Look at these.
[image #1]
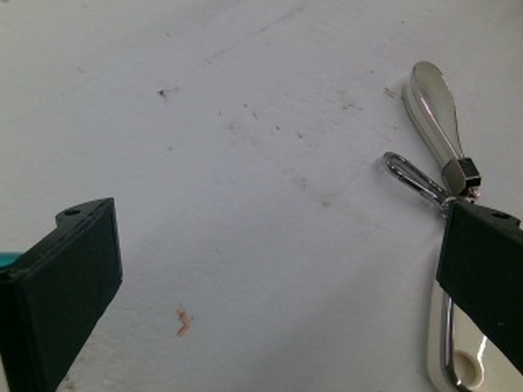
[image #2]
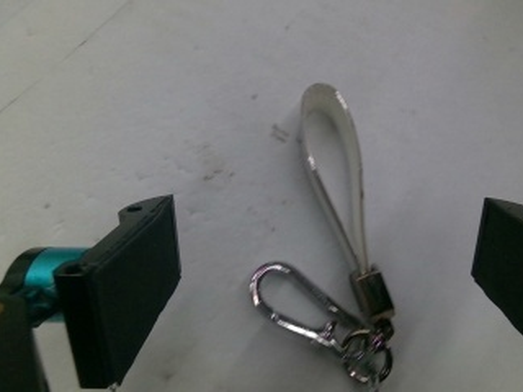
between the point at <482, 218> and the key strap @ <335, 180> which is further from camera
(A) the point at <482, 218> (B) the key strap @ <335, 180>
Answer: B
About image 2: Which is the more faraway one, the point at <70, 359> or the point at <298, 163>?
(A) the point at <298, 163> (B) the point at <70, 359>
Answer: A
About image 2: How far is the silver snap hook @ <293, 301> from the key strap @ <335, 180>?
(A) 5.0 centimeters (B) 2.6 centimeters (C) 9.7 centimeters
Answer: A
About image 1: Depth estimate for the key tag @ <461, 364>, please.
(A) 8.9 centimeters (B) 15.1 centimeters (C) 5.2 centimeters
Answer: B
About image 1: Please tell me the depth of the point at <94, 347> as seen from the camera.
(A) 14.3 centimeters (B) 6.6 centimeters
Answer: A
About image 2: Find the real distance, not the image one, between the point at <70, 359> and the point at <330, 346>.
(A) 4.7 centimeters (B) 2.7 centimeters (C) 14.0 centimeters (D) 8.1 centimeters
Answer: D
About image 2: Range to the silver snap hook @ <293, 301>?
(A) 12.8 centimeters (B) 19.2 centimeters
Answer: A
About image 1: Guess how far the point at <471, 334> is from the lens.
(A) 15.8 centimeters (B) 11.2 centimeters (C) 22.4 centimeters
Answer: A
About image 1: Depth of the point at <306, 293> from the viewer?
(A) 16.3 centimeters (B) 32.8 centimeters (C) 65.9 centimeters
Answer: A
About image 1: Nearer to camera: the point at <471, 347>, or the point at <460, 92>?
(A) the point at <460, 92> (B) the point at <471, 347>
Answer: B
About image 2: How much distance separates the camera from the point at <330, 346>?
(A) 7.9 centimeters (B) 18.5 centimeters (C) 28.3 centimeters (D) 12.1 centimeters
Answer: D
